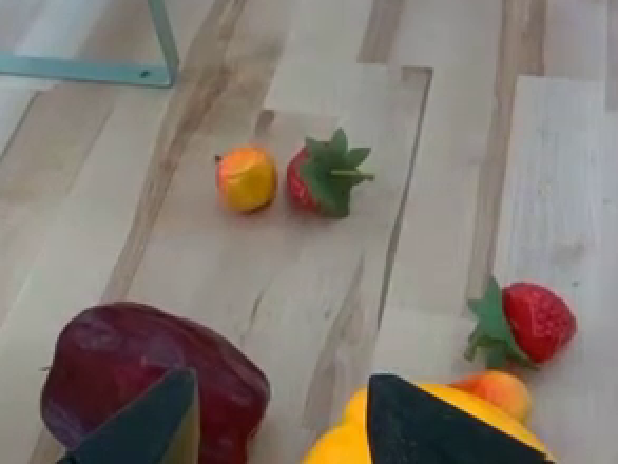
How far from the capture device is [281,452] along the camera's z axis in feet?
0.883

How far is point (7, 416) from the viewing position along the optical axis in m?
0.283

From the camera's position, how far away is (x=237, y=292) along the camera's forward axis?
31.6cm

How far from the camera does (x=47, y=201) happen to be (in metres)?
0.356

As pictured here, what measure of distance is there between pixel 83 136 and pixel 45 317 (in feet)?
0.391

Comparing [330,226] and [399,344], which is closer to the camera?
[399,344]

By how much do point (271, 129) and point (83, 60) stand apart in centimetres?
14.1

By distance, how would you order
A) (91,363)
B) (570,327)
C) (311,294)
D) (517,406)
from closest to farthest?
(91,363), (517,406), (570,327), (311,294)

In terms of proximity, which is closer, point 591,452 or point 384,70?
point 591,452

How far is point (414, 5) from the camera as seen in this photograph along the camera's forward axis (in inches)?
16.84

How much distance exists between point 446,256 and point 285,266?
7.3 cm

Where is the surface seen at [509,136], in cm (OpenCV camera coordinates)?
(9.9, -4.7, 36.2)

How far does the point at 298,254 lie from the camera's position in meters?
0.326

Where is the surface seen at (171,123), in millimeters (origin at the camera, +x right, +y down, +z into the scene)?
(-79, -61, 385)

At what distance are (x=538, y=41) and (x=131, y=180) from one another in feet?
0.775

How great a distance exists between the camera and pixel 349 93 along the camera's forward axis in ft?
1.273

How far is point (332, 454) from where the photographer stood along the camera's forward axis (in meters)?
0.212

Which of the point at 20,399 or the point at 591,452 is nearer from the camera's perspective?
the point at 591,452

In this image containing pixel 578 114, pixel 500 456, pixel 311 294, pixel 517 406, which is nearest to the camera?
pixel 500 456

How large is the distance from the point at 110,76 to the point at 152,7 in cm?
7.0

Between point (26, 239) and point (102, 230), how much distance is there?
41 mm

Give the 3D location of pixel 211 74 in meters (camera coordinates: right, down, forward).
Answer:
(-0.058, -0.092, 0.405)

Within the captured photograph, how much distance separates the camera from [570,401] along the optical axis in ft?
0.910
